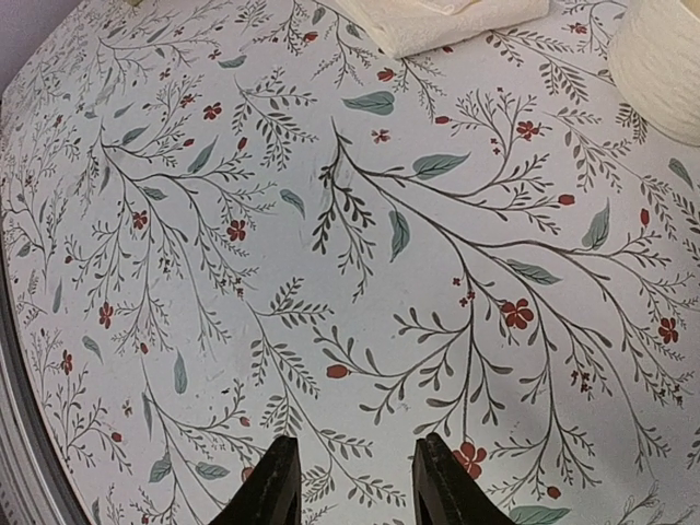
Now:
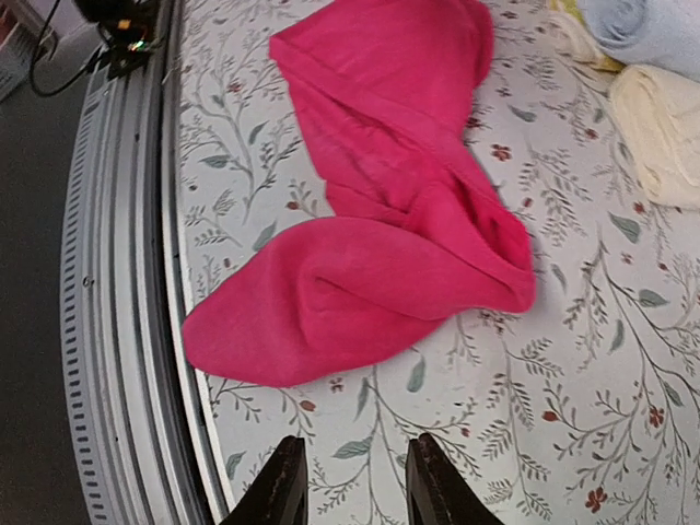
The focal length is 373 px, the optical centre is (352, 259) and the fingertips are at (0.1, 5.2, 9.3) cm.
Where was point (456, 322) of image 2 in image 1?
[196, 302]
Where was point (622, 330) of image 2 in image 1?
[403, 222]
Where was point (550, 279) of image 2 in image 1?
[282, 208]
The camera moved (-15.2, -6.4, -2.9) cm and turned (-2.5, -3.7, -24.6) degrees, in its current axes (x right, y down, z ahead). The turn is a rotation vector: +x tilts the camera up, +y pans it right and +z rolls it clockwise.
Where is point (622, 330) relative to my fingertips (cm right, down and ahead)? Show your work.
Same point in image 1: (403, 222)
Lens distortion: too large to triangulate
Estimated depth ≈ 22.0 cm
Right of the camera ≈ 19.8 cm
Down from the camera ≈ 5.2 cm
Offset = (right, down, depth) - fingertips = (19.8, 5.2, 22.0) - (0.1, 5.2, 9.3) = (19.7, 0.0, 12.7) cm
If I closed now, would that point be between the fingertips? no
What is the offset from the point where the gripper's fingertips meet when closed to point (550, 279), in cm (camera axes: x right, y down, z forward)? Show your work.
Same point in image 1: (282, 208)
Lens distortion: too large to triangulate
Estimated depth ≈ 24.2 cm
Right of the camera ≈ 14.3 cm
Down from the camera ≈ 1.4 cm
Offset = (right, down, depth) - fingertips = (14.3, 1.4, 24.2) - (0.1, 5.2, 9.3) = (14.2, -3.8, 14.9) cm
If I closed now, would that point be between the fingertips? no
